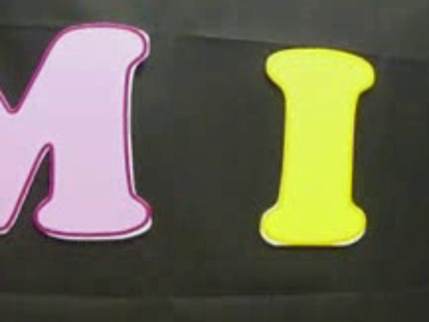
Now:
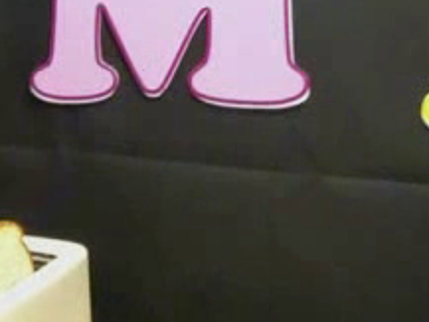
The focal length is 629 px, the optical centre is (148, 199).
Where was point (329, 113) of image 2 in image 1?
[171, 238]
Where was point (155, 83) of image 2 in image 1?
[1, 220]
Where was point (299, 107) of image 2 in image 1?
[142, 236]
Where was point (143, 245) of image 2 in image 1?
out of view
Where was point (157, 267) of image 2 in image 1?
out of view
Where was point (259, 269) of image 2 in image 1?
out of view
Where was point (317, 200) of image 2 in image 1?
[163, 319]
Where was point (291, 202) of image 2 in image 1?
out of view
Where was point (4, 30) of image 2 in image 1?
out of view
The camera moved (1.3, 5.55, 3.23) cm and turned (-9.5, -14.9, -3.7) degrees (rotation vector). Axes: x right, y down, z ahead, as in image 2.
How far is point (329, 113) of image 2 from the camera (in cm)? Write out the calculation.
Same point in image 1: (171, 238)
Lens distortion: too large to triangulate
Depth ≈ 82.0 cm
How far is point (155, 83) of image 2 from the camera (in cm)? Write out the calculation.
Same point in image 1: (1, 220)
Lens distortion: too large to triangulate
Depth ≈ 84.3 cm
